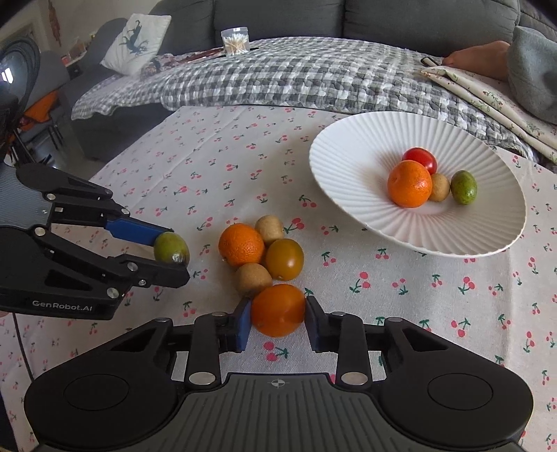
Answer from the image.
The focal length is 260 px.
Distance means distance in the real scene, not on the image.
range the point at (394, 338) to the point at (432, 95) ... 387 mm
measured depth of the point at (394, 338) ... 74 mm
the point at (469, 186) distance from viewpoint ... 185 mm
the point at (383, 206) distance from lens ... 206 mm
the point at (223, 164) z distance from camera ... 315 mm
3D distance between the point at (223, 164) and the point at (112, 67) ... 1364 mm
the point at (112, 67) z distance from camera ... 964 mm
